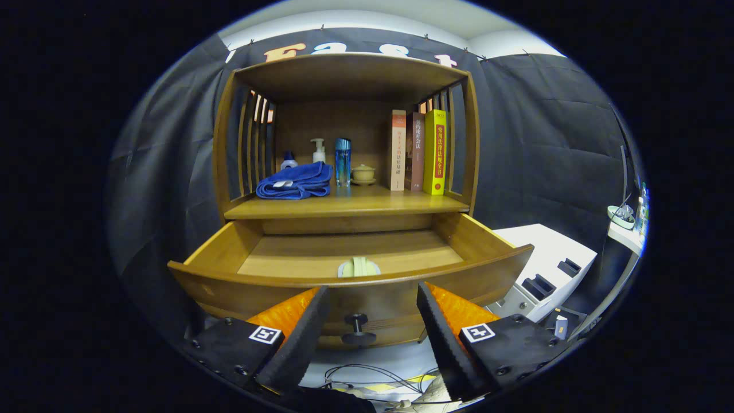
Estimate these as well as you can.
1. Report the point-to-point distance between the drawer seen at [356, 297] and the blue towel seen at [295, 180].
About 15.1 inches.
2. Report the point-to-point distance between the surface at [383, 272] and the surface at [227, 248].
About 13.0 inches.
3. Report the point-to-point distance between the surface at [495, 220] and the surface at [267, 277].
About 54.5 inches.
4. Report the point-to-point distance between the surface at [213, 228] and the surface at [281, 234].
About 29.8 inches.
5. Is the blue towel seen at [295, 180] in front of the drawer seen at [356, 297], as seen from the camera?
No
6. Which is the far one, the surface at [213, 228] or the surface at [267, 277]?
The surface at [213, 228], it's more distant.
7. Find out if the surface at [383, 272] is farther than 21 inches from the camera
No
